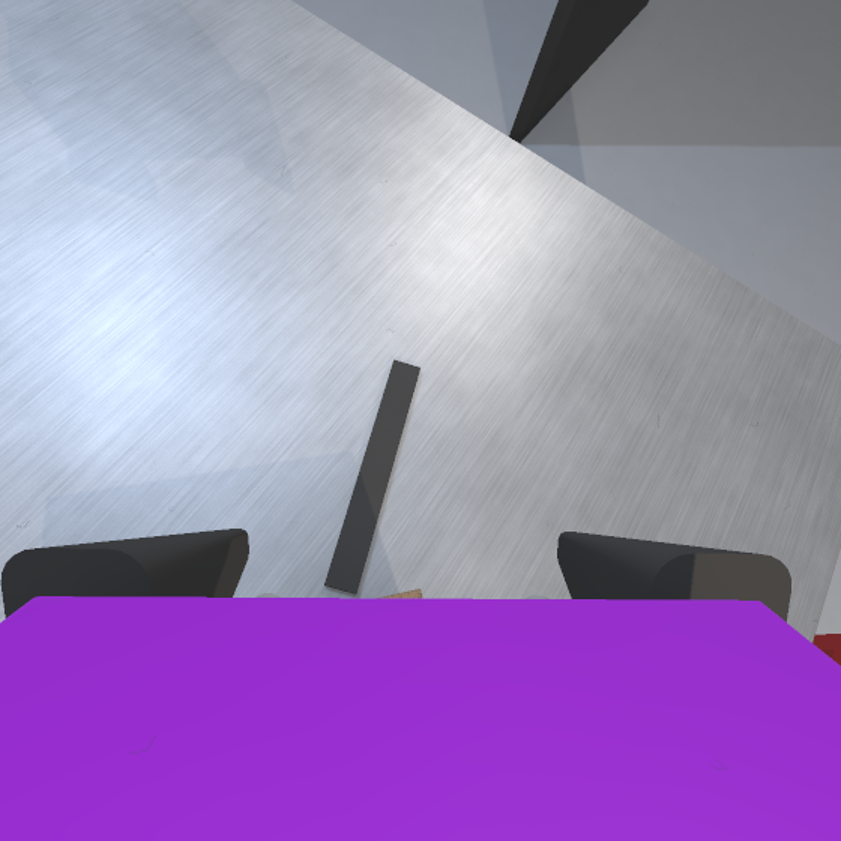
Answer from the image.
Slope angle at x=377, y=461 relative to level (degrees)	0
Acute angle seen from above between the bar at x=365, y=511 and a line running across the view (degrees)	76
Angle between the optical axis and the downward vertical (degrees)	25
